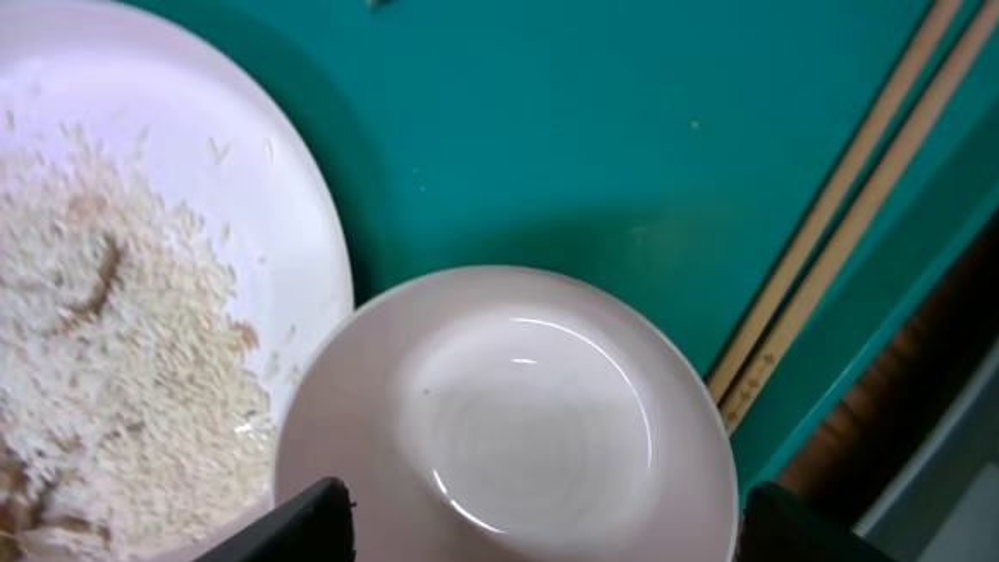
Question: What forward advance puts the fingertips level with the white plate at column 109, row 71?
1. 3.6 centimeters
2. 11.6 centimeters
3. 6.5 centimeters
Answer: 2.

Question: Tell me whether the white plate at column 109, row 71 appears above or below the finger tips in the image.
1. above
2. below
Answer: 1.

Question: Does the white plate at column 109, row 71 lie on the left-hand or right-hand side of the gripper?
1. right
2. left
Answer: 2.

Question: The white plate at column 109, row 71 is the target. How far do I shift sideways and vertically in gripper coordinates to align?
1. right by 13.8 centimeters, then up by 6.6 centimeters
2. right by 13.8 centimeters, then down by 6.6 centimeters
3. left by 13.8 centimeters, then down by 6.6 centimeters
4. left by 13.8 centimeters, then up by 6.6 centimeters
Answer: 4.

